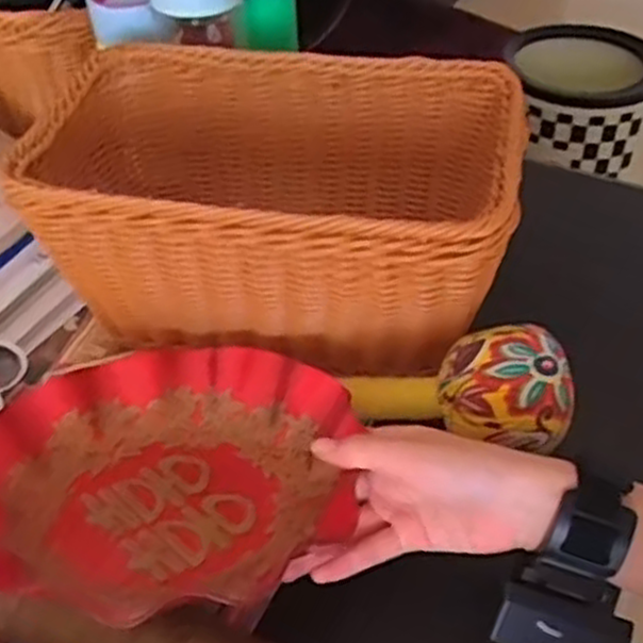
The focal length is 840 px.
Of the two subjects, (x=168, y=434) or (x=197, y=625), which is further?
(x=168, y=434)

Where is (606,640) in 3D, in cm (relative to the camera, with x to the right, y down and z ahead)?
(13.7, 15.4, 39.0)

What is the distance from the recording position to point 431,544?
0.42 metres

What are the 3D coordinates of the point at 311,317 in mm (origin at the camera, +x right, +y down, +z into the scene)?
(-6, -2, 496)

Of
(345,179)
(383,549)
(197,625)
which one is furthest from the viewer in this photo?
(345,179)

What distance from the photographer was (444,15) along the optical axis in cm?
161.0

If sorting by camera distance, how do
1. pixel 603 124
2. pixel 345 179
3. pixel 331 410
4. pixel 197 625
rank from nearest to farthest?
pixel 197 625, pixel 331 410, pixel 345 179, pixel 603 124

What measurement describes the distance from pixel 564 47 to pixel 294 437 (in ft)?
3.03

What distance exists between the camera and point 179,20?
23.92 inches

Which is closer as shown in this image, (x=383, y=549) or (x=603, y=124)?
(x=383, y=549)

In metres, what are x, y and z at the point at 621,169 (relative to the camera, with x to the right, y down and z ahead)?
(0.401, -0.202, 1.115)

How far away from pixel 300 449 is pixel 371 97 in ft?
0.88

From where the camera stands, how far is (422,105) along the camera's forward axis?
591mm

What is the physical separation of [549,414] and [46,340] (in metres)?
0.36

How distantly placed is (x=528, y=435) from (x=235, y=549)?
170 millimetres

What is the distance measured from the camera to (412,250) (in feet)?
1.48

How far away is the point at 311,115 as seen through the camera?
61.7 cm

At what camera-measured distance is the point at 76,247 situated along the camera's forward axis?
49.8cm

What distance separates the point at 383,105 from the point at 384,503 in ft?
0.98

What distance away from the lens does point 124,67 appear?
0.60 metres

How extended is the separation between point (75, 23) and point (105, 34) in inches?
1.85

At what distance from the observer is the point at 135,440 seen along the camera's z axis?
496 mm

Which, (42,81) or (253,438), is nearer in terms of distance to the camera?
(253,438)
